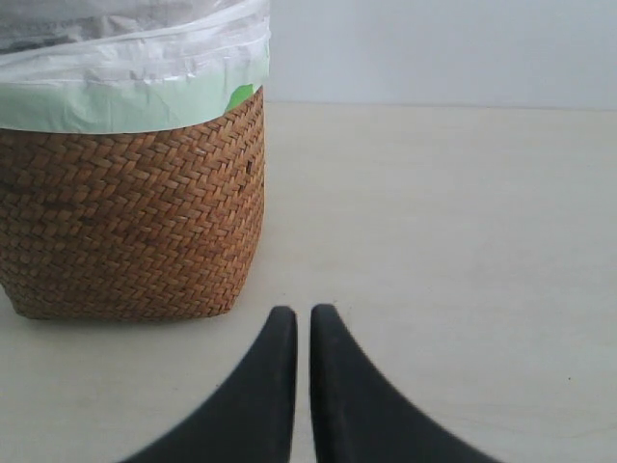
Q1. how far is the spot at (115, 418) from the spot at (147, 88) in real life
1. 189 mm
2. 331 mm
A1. 1.

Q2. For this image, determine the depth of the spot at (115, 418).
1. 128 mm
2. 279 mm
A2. 2.

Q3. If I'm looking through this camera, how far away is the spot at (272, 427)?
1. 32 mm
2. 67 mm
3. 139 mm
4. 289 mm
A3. 2.

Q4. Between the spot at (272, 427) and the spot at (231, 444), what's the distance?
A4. 7 mm

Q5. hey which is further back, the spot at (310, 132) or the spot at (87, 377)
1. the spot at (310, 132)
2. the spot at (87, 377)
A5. 1.

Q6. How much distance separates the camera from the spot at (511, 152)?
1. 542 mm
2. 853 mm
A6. 1.

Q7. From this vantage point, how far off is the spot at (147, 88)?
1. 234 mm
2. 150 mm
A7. 1.

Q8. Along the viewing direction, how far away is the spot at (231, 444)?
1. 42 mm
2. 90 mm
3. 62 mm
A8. 3.

